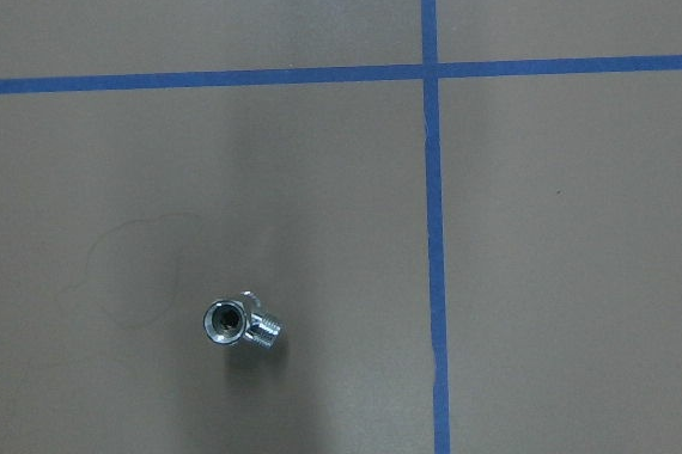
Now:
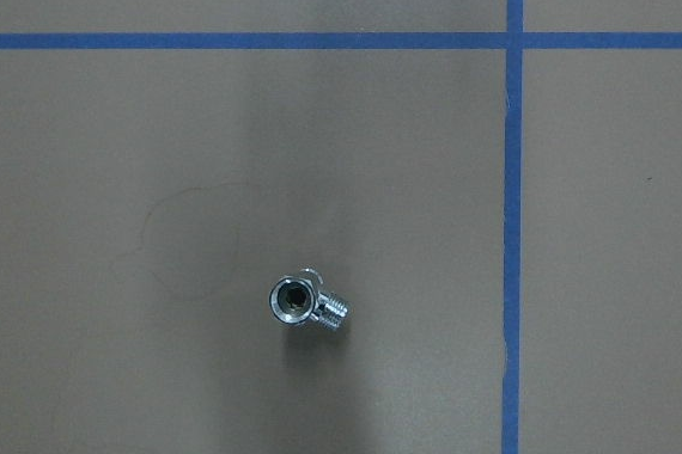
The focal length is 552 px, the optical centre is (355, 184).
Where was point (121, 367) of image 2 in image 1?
[68, 396]
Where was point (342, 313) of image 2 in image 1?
[275, 332]
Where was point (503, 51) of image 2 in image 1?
[420, 81]
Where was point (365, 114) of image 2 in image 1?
[295, 143]
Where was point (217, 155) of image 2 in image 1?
[156, 188]
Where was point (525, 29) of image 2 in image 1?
[439, 60]
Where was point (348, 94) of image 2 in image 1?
[279, 126]
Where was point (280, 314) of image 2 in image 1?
[213, 335]
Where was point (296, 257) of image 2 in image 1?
[235, 282]
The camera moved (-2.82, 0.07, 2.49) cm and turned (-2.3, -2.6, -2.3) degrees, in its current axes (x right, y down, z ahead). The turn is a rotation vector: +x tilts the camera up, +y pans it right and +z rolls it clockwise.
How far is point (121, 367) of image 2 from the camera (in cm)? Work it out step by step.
Match in image 1: (68, 396)
Lens distortion: small
Without the rotation = (68, 396) rotated by (2.3, 2.6, 2.3) degrees = (95, 356)
Parallax in x = 95 - 121 = -26 px
Pixels from centre = 95 - 355 = -260 px
Depth = (focal length × move right - pixels from centre × move ahead) / parallax = (552 × (-2.82) - (-260) × 2.49) / (-26) = (-1556.64 - (-647.4)) / (-26) = -909.24 / (-26) = 35.0 cm
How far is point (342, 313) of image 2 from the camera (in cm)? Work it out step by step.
Match in image 1: (275, 332)
Lens distortion: small
Without the rotation = (275, 332) rotated by (2.3, 2.6, 2.3) degrees = (296, 305)
Parallax in x = 296 - 342 = -46 px
Pixels from centre = 296 - 355 = -59 px
Depth = (focal length × move right - pixels from centre × move ahead) / parallax = (552 × (-2.82) - (-59) × 2.49) / (-46) = (-1556.64 - (-146.91)) / (-46) = -1409.73 / (-46) = 30.6 cm
